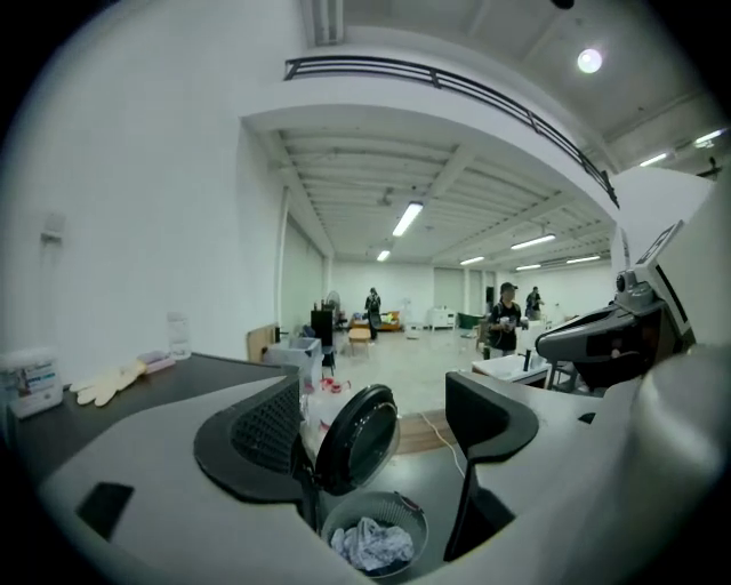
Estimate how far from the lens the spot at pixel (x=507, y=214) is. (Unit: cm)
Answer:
About 262.4 cm
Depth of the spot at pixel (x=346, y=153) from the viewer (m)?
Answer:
About 1.660 m
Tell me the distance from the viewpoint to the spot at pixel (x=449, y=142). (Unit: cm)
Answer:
About 137.0 cm
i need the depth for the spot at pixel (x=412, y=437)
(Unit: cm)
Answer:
About 113.4 cm
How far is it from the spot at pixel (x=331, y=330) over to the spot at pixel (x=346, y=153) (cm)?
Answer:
About 271.9 cm
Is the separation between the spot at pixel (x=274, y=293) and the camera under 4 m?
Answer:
Yep
